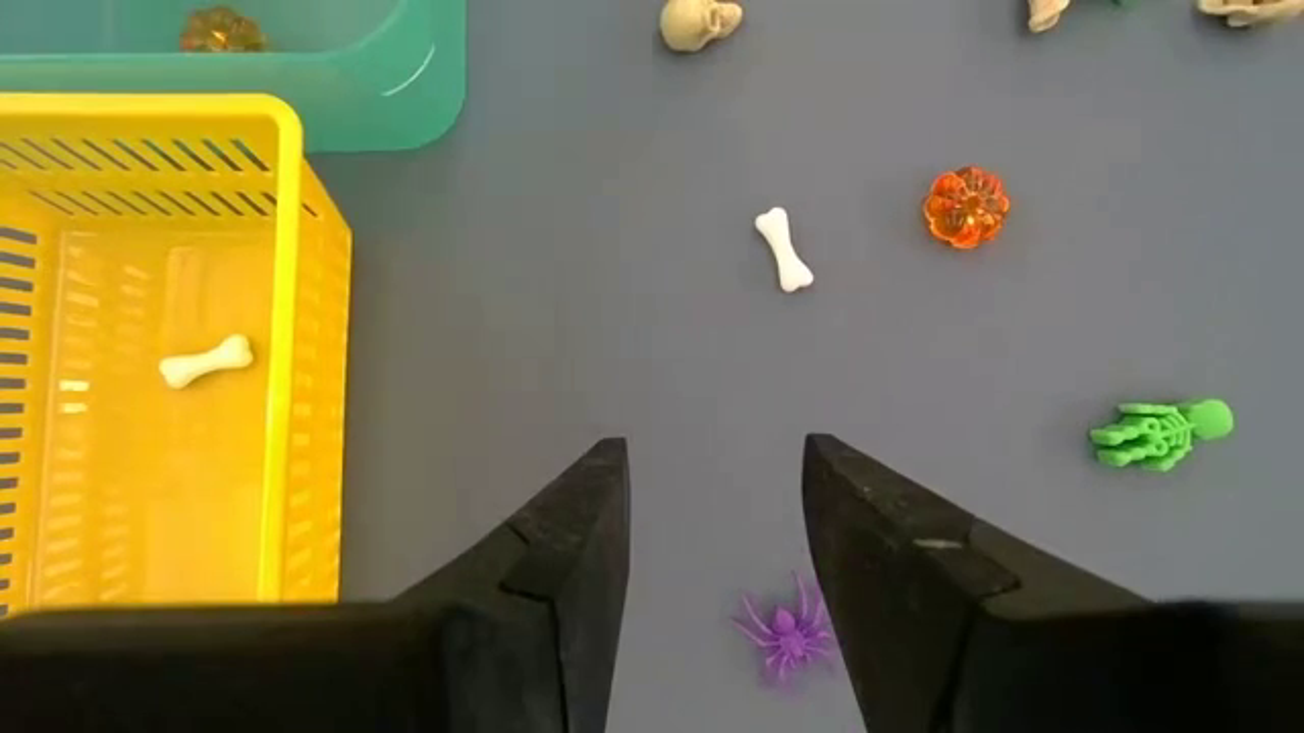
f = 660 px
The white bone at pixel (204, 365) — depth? approx. 19.2 centimeters
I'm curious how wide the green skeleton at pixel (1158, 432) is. approx. 1.9 centimeters
